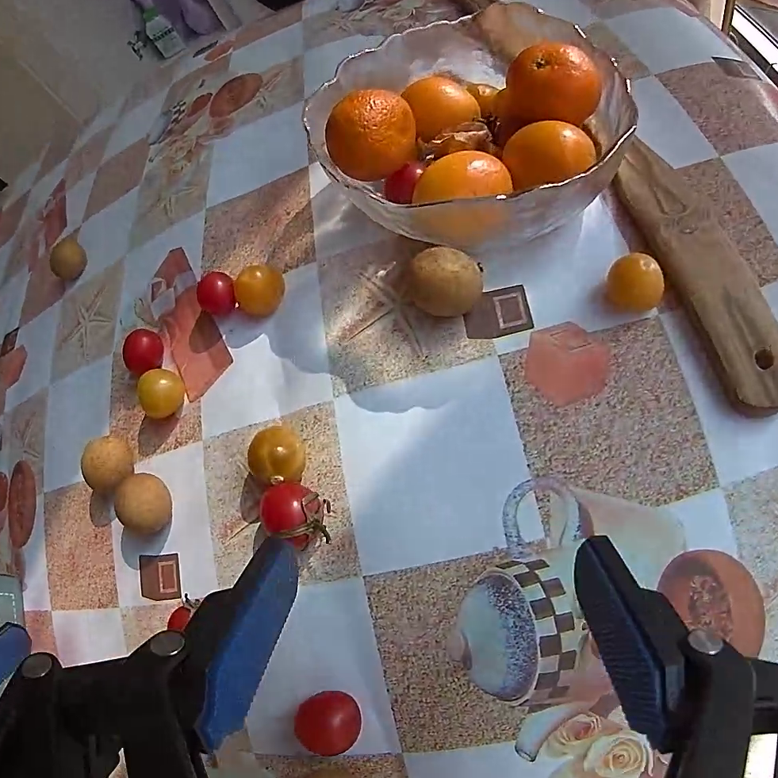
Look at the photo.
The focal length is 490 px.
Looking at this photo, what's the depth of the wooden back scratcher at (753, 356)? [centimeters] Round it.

It's roughly 14 centimeters from the lens.

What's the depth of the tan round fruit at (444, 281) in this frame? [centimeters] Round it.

The depth is 16 centimeters.

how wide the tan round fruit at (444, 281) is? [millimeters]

26 millimeters or so.

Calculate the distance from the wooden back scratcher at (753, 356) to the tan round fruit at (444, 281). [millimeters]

I get 111 millimeters.

